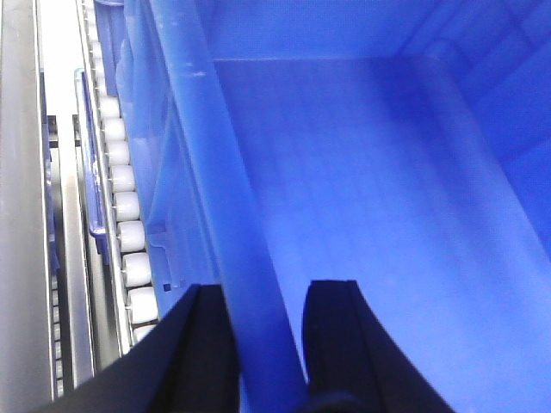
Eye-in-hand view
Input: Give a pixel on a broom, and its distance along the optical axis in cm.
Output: I don't see the broom anywhere in the frame.
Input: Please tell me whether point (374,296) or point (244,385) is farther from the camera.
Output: Seen from the camera, of point (374,296) and point (244,385) the further one is point (374,296).
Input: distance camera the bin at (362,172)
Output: The bin at (362,172) has a depth from the camera of 33.8 cm.
